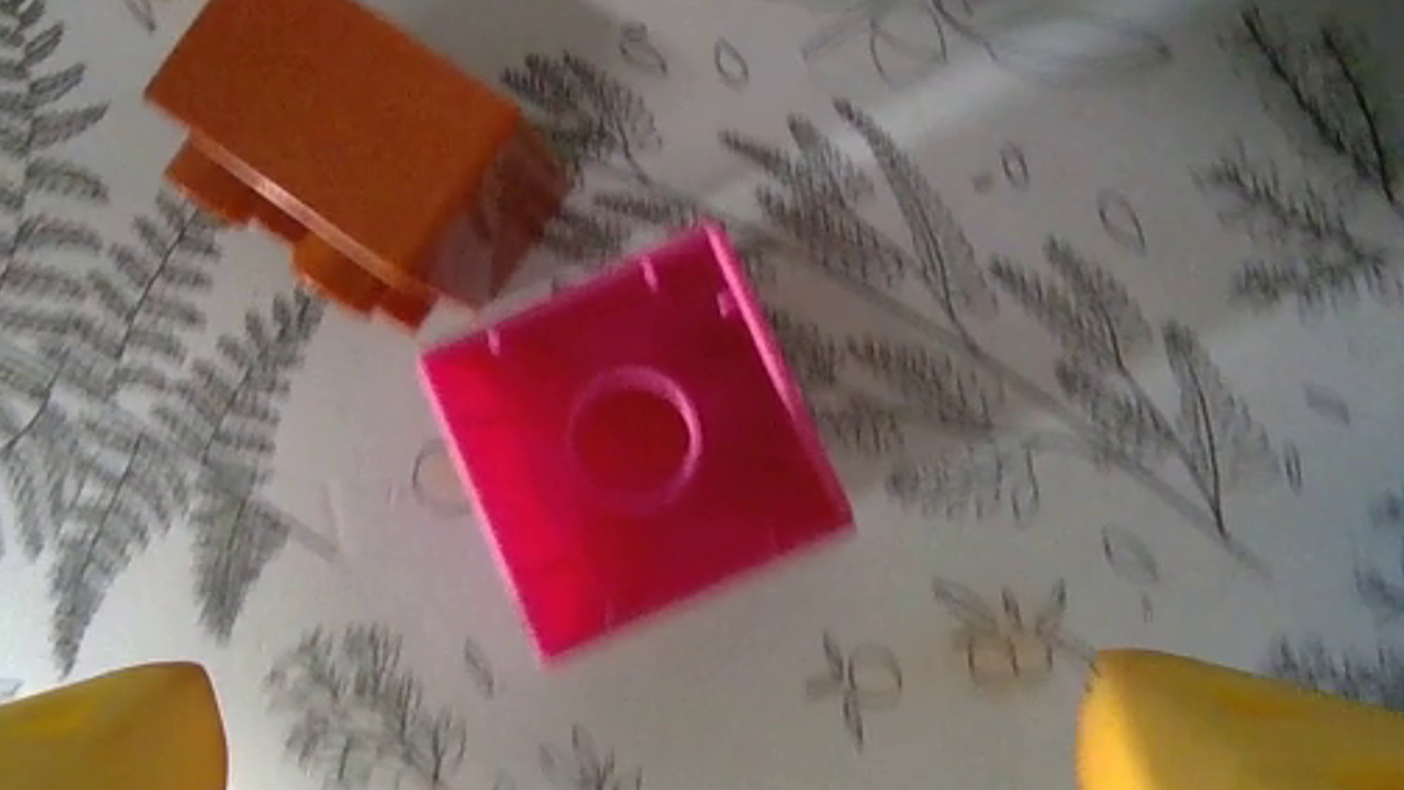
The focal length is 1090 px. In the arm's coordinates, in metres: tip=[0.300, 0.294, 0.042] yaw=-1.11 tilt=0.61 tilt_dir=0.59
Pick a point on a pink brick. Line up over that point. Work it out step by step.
Pink brick: pixel (635, 439)
Going straight down, the gripper lands at: (670, 659)
Error right in the image ≈ -0.002 m
Error up in the image ≈ 0.023 m
Image right, in the arm's axes = (cos(yaw), sin(yaw)) = (cos(-1.11), sin(-1.11)) = (0.445, -0.896)
Image up, in the arm's axes = (-sin(yaw), cos(yaw)) = (0.896, 0.445)
Move = error right * image right + error up * image up = -0.002 * (0.445, -0.896) + 0.023 * (0.896, 0.445) = (0.020, 0.012) m
Goal = tip + move = (0.300, 0.294) + (0.020, 0.012) = (0.320, 0.306) m
Distance to move = sqrt(0.020^2 + 0.012^2) = 0.023 m
Lined up before the move (within 0.02 m)? 0.023 >= 0.02, so no
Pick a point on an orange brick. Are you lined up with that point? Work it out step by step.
Orange brick: pixel (333, 127)
Going straight down, the gripper lands at: (670, 659)
Error right in the image ≈ -0.028 m
Error up in the image ≈ 0.052 m
Image right, in the arm's axes = (cos(yaw), sin(yaw)) = (cos(-1.11), sin(-1.11)) = (0.445, -0.896)
Image up, in the arm's axes = (-sin(yaw), cos(yaw)) = (0.896, 0.445)
Move = error right * image right + error up * image up = -0.028 * (0.445, -0.896) + 0.052 * (0.896, 0.445) = (0.034, 0.048) m
Goal = tip + move = (0.300, 0.294) + (0.034, 0.048) = (0.334, 0.342) m
Distance to move = sqrt(0.034^2 + 0.048^2) = 0.059 m
Lined up (within 0.02 m)? 0.059 >= 0.02, so no
